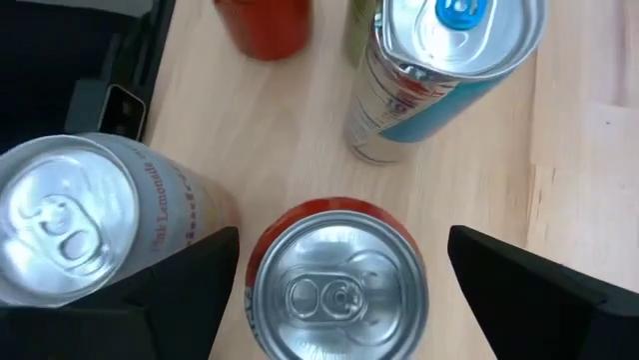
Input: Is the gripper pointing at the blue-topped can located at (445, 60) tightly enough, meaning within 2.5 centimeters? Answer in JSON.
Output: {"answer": false}
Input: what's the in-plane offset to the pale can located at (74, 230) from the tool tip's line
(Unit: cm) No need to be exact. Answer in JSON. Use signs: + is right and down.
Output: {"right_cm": -8, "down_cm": -1}
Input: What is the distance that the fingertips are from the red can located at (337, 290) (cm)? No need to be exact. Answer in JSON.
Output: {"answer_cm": 2}
